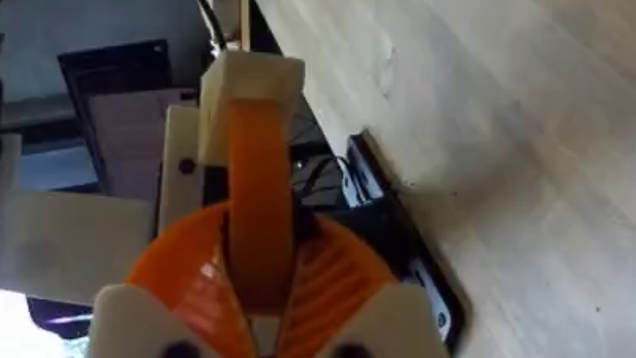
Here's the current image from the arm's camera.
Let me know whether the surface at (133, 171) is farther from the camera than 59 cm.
yes
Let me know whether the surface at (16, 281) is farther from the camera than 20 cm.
yes
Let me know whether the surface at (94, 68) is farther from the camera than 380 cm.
no
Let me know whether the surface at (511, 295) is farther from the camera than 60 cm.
no
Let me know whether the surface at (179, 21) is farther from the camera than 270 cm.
yes
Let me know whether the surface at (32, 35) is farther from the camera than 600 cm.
no
